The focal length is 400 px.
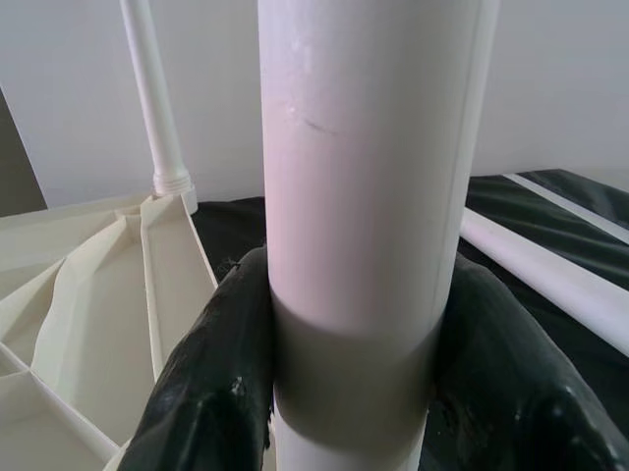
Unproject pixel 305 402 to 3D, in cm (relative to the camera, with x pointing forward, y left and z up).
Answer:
(7.5, 0.1, -3.2)

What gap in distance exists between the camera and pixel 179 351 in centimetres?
6.3

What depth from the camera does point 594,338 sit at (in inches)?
11.06

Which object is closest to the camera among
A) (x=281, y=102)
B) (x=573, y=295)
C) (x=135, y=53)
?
(x=281, y=102)

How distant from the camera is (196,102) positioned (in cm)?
53.8

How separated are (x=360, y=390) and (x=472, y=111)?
5.0 cm

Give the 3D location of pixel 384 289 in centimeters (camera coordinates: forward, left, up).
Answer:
(6.3, -1.1, -0.9)

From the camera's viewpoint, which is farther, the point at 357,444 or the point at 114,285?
the point at 114,285

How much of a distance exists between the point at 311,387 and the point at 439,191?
0.135 ft

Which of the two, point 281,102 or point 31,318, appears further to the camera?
point 31,318

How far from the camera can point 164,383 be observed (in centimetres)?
6.1

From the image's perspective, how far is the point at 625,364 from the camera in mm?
260

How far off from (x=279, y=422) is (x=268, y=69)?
68 millimetres

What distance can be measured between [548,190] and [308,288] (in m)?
0.592

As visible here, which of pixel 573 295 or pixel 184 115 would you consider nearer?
pixel 573 295

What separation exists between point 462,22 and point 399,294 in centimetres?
4.0

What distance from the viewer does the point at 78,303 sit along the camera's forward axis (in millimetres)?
345

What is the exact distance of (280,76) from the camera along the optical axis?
0.061 m

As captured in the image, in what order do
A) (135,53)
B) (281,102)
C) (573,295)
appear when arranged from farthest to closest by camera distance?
(135,53) > (573,295) > (281,102)

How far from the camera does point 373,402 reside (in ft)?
0.233

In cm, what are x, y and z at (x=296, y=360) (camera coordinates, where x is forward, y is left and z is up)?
(7.2, 0.3, -2.4)

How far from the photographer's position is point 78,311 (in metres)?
0.333

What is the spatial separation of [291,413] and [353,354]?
0.071 ft
